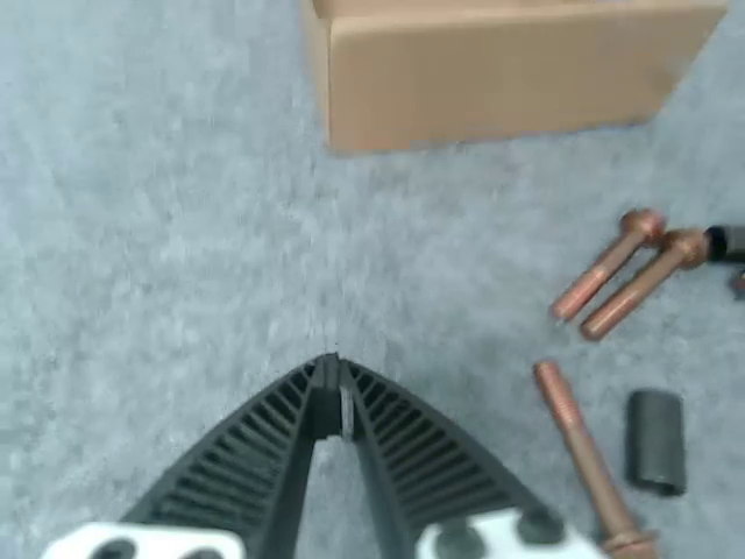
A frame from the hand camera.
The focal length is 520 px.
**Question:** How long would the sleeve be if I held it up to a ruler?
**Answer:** 37 mm.

